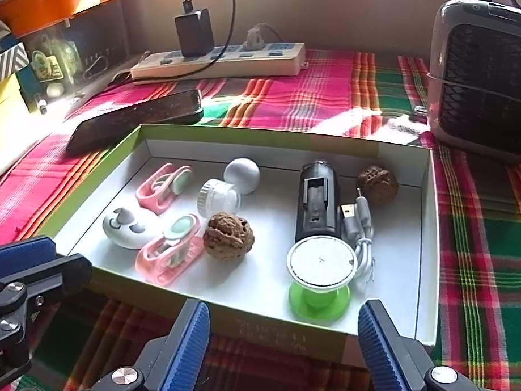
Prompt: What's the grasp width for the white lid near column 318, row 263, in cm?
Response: 3.3 centimetres

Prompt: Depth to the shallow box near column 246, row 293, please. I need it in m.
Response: 0.194 metres

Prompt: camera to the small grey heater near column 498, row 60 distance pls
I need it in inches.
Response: 8.2 inches

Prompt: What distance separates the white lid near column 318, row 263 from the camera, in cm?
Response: 16.5 centimetres

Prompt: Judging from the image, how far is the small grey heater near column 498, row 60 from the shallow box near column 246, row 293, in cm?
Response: 24.8 centimetres

